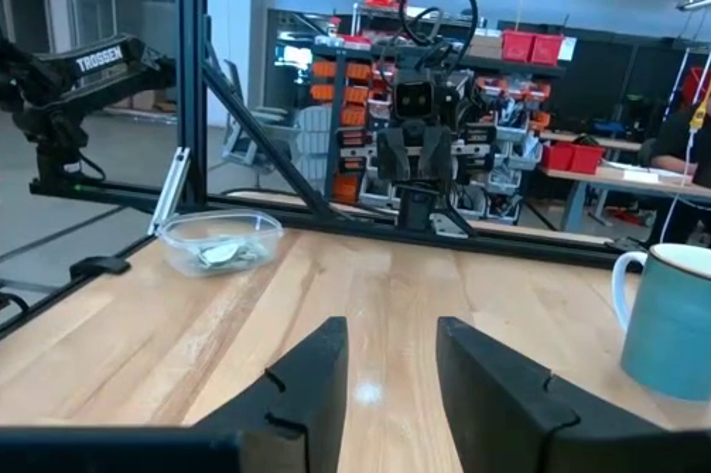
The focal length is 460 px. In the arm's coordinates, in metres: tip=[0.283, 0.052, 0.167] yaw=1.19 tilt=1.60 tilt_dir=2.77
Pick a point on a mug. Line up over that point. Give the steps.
Mug: pixel (706, 297)
Going straight down, the gripper lands: below the picture
Offset right in the picture ≈ 0.285 m
Offset up in the picture ≈ 0.238 m
Picture right, in the arm's axes = (cos(yaw), sin(yaw)) = (cos(1.19), sin(1.19)) = (0.372, 0.928)
Picture up, in the arm's axes = (-sin(yaw), cos(yaw)) = (-0.928, 0.372)
Move = offset right × picture right + offset up × picture up = 0.285 × (0.372, 0.928) + 0.238 × (-0.928, 0.372) = (-0.115, 0.353) m
Target = tip + move = (0.283, 0.052) + (-0.115, 0.353) = (0.168, 0.405) m
Length of the move = √((-0.115)² + 0.353²) = 0.371 m
Already lined up (within 0.02 m)? 0.371 ≥ 0.02, so no
